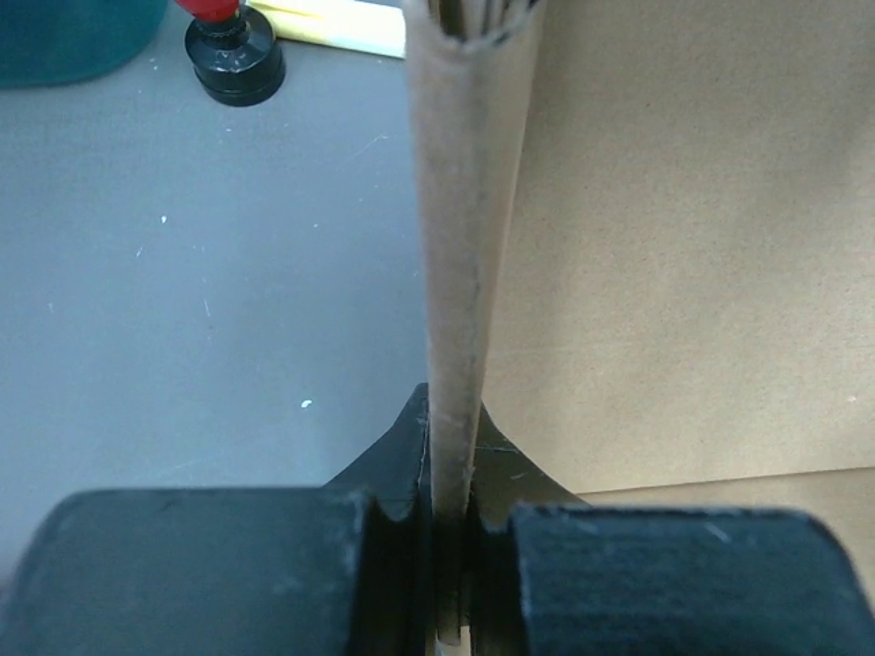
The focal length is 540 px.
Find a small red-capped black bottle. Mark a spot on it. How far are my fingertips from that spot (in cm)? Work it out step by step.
Where the fingertips would meet: at (447, 397), depth: about 14.9 cm
Small red-capped black bottle: at (233, 55), depth: about 23.3 cm
Ahead = object depth - fingertip depth = 23.3 - 14.9 = 8.4 cm
Right of the fingertips: about -9.4 cm
Down from the fingertips: about -14.0 cm
Straight-line distance = sqrt(ahead^2 + right^2 + down^2) = sqrt(8.4^2 + (-9.4)^2 + (-14.0)^2) = 18.8 cm
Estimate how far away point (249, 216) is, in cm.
23.6
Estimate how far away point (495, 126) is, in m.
0.046
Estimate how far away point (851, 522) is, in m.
0.198
